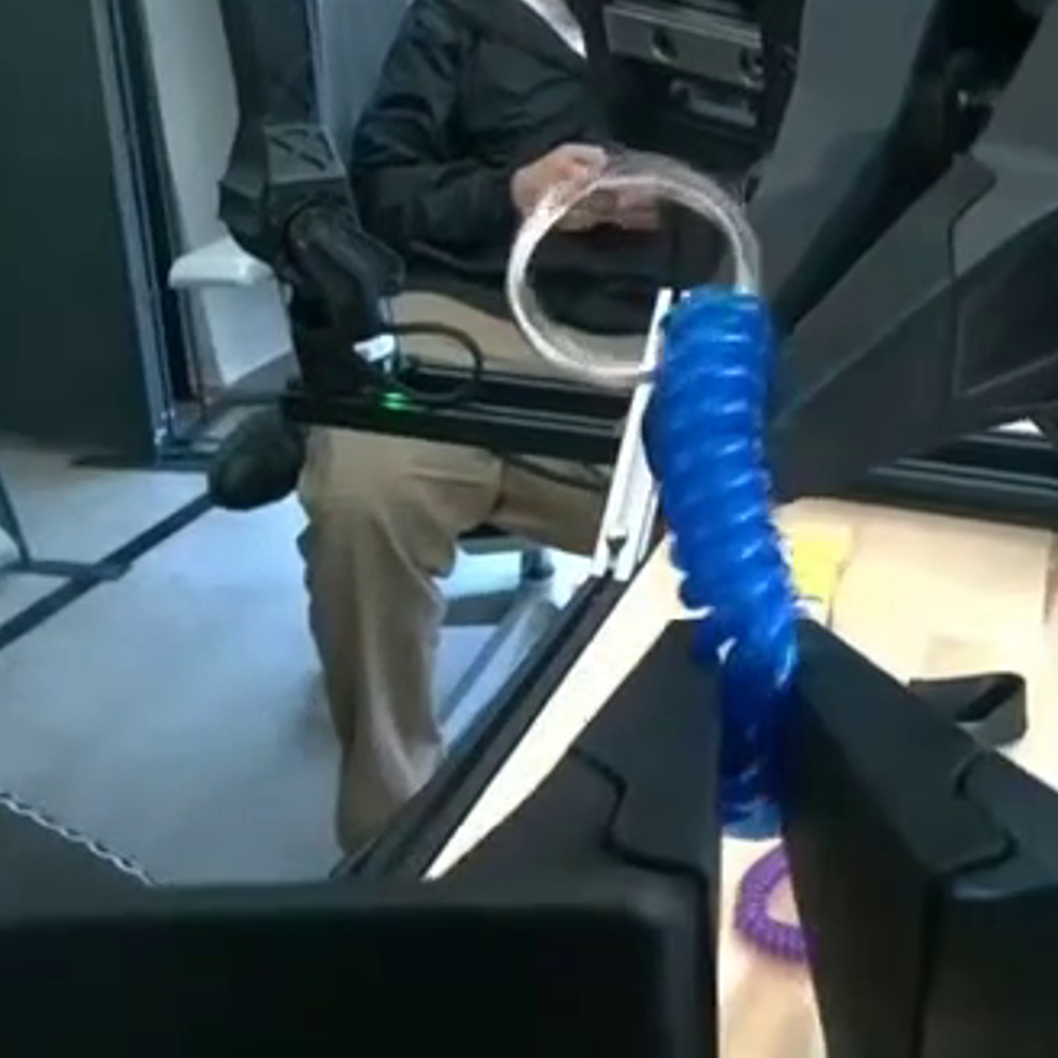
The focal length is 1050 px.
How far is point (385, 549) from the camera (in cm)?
113.3
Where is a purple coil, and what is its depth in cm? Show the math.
Pixel: (772, 933)
Edges: (754, 865), (775, 956)
Apparent size = √((775 − 754)² + (956 − 865)²) = 93 px
True size ≈ 2.9 cm
Depth = focal length × true size ÷ apparent size = 1050 × 2.9 ÷ 93 = 32.7 cm
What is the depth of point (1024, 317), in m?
0.14
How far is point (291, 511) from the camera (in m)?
2.22
